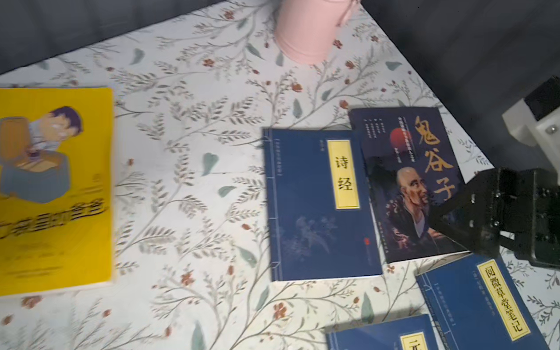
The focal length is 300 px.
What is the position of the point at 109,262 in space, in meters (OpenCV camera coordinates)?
(-0.166, 0.080, 0.276)

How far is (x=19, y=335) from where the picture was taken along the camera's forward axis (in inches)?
9.86

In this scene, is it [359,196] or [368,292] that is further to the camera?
[359,196]

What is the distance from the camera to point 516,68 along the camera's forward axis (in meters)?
0.444

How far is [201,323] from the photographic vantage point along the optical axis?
29.3cm

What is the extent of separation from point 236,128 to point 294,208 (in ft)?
0.411

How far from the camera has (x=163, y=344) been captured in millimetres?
276

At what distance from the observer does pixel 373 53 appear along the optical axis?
52.4cm

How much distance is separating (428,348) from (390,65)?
0.403 metres

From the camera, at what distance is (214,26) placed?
457 mm

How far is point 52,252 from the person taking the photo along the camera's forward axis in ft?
0.884

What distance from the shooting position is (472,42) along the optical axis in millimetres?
477

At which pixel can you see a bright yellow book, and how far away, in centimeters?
[28,192], 28.7 centimeters

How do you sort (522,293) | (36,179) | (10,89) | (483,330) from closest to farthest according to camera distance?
(36,179), (10,89), (483,330), (522,293)

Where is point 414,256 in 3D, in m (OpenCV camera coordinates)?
(0.168, 0.098, 0.374)

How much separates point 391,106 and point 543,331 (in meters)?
0.358

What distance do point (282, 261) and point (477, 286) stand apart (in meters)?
0.260
